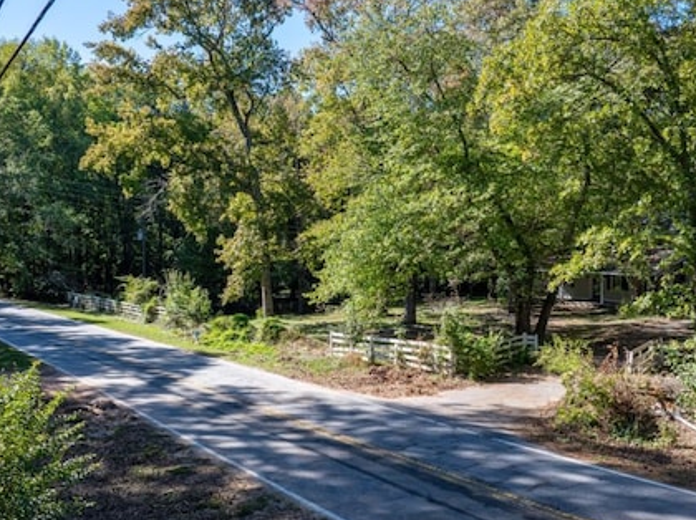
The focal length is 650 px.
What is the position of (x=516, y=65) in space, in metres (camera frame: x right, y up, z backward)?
(3.99, 4.61, -15.50)

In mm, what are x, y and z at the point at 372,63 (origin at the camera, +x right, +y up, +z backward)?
(739, 5989, -19988)

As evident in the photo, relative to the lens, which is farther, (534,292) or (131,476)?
(534,292)

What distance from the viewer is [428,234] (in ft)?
61.8

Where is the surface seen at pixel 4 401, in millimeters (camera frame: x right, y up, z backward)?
(-2634, -1087, -5000)

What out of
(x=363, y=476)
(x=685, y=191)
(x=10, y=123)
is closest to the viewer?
(x=363, y=476)

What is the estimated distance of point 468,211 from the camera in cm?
1812

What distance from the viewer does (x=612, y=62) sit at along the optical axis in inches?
621

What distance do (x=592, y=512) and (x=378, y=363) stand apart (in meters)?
10.4

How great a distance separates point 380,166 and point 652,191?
9.21 metres

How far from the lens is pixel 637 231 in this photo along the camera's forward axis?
15904mm

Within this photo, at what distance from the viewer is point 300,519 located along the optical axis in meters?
7.78

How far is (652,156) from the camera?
16439mm

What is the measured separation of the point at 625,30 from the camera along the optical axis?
14570 mm

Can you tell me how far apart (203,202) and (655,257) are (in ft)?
68.4

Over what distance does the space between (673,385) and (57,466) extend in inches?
458

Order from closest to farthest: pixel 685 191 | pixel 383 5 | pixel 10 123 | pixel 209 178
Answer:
pixel 685 191 → pixel 383 5 → pixel 209 178 → pixel 10 123

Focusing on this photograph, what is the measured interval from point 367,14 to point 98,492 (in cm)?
1746

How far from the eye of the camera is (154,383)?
1646 cm

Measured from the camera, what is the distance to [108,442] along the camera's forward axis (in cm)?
1106

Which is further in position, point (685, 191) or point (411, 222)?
point (411, 222)

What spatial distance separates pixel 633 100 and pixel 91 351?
58.1 ft
